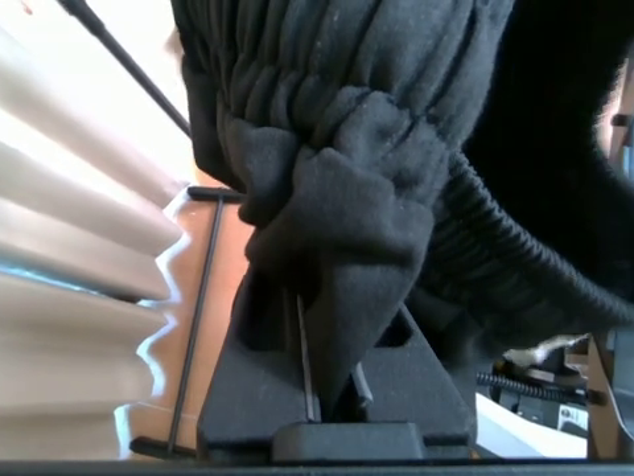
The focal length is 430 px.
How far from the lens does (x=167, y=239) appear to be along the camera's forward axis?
4.183 ft

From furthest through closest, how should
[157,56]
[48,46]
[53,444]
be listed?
[157,56] → [53,444] → [48,46]

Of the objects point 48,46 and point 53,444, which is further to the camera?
point 53,444

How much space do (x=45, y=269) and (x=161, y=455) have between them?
625 mm

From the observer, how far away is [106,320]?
1.04m

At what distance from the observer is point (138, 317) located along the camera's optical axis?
3.736 feet

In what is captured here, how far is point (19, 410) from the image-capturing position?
821mm

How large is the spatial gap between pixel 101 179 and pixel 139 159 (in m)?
0.14

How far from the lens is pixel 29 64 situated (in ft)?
2.43

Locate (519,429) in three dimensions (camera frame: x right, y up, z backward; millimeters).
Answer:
(360, -342, -803)

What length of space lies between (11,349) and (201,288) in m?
0.55

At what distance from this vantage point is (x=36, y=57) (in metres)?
0.74

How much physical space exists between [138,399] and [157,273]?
36.1cm

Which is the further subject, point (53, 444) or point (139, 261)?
point (139, 261)

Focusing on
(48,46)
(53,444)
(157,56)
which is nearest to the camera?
(48,46)

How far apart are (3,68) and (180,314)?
794 mm

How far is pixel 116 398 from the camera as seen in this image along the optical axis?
3.504 ft

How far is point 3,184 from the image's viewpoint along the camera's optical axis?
75.1 cm

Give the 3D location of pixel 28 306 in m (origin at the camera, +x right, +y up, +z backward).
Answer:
(-0.576, -0.136, -0.809)

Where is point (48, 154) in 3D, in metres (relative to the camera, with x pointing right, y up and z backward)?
(-0.544, 0.170, -0.826)

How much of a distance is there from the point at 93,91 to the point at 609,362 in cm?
97.6

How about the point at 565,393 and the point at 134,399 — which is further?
the point at 134,399

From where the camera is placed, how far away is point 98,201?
0.96 meters
